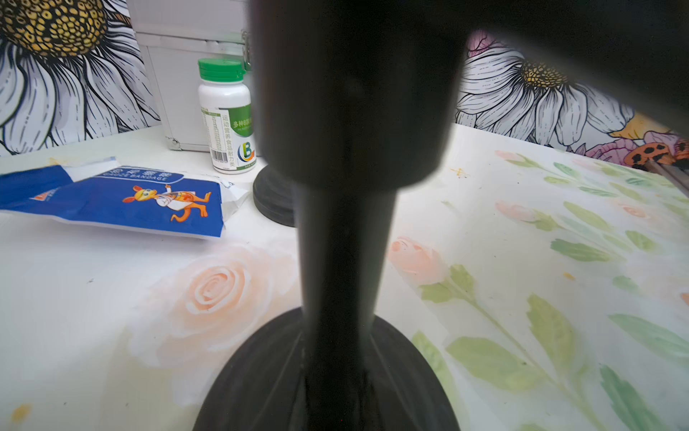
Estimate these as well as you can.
What is the fingertip distance to the white plastic bottle at 223,93? Roughly is fine. Answer: 24 centimeters
As the gripper's camera sees it, which way, up or down, to aim at the blue gauze bandage packet at 106,193? Answer: up
the depth at the blue gauze bandage packet at 106,193? Roughly is fine. Answer: 18 centimeters
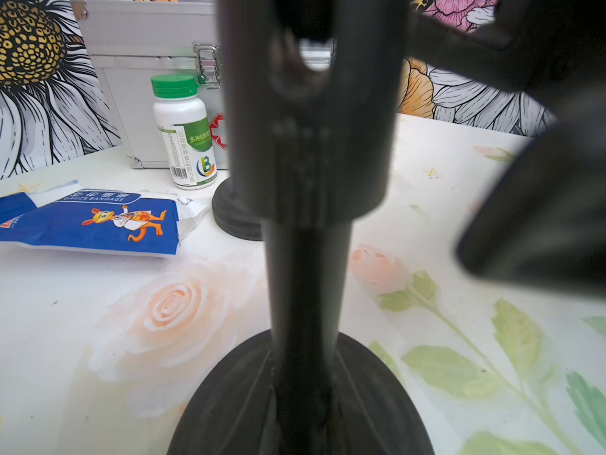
What is the fingertip distance to the green cap at 170,86? Roughly is fine. Answer: 27 centimeters
As the gripper's camera sees it, which way, up or down, to aim at the bottle at 180,112? Answer: up
the depth at the packet at 69,217? Roughly is fine. Answer: 20 centimeters
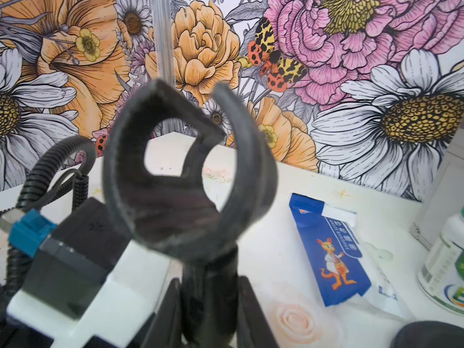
What is the fingertip distance to the blue bandage packet at 329,240? Roughly is fine. Answer: 22 centimeters
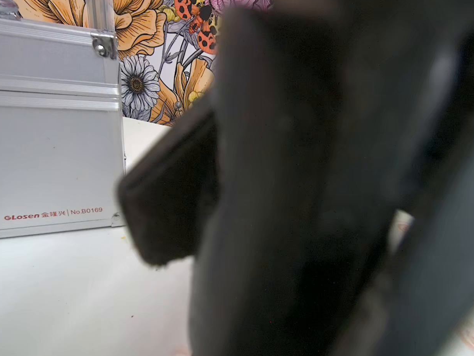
What is the fingertip distance to the silver first-aid case at 0,99? Roughly is fine. Answer: 23 centimeters
